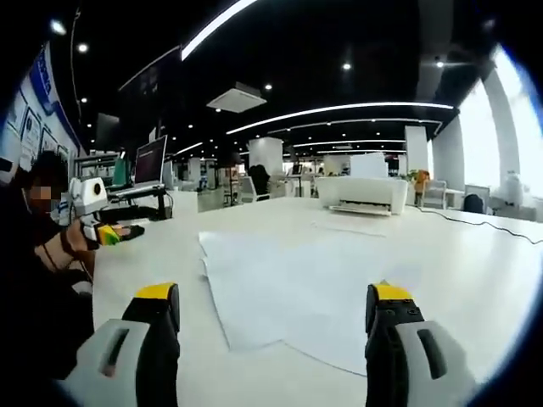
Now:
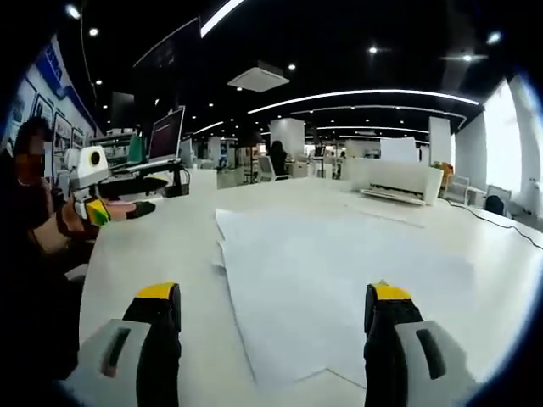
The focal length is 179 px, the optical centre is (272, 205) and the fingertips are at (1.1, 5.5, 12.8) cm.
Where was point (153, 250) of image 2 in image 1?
[148, 266]
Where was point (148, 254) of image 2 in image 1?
[143, 269]
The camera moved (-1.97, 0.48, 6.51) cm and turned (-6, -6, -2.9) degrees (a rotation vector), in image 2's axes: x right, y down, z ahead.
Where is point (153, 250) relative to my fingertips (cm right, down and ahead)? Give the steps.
Match in image 1: (148, 266)
Lens distortion: too large to triangulate
Estimated depth: about 23.2 cm
Right of the camera: about -18.7 cm
Down from the camera: about 7.1 cm
From the fingertips = (right, down, depth) - fingertips = (-18.7, 7.1, 23.2) - (1.1, 5.5, 12.8) = (-19.8, 1.6, 10.4) cm
Is that point where the fingertips would close? no
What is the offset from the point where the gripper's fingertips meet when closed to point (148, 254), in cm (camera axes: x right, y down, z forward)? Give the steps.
Match in image 1: (143, 269)
Lens distortion: too large to triangulate
Estimated depth: about 21.7 cm
Right of the camera: about -18.9 cm
Down from the camera: about 7.5 cm
From the fingertips = (right, down, depth) - fingertips = (-18.9, 7.5, 21.7) - (1.1, 5.5, 12.8) = (-20.0, 2.0, 8.9) cm
Is that point where the fingertips would close? no
